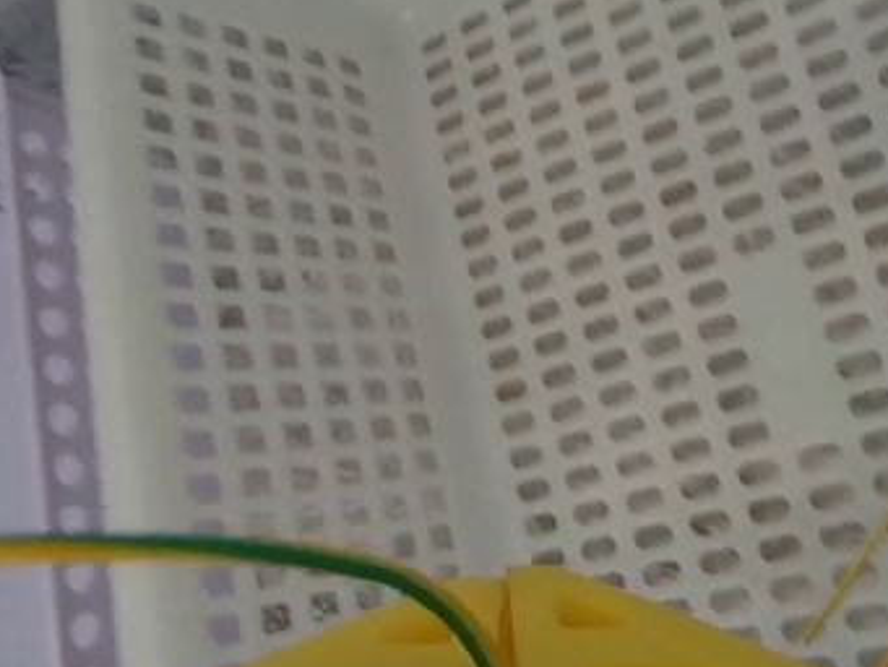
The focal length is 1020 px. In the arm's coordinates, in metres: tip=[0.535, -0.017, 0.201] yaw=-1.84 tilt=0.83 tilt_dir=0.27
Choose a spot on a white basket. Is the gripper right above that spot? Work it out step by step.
White basket: at (693, 84)
Going straight down, the gripper lands at: (860, 531)
Gap right in the image ≈ -0.032 m
Gap up in the image ≈ 0.119 m
Image right, in the arm's axes = (cos(yaw), sin(yaw)) = (cos(-1.84), sin(-1.84)) = (-0.266, -0.964)
Image up, in the arm's axes = (-sin(yaw), cos(yaw)) = (0.964, -0.266)
Move = gap right × image right + gap up × image up = -0.032 × (-0.266, -0.964) + 0.119 × (0.964, -0.266) = (0.123, -0.001) m
Goal = tip + move = (0.535, -0.017) + (0.123, -0.001) = (0.658, -0.018) m
Length of the move = √(0.123² + (-0.001)²) = 0.123 m
Lined up (within 0.02 m)? 0.123 ≥ 0.02, so no
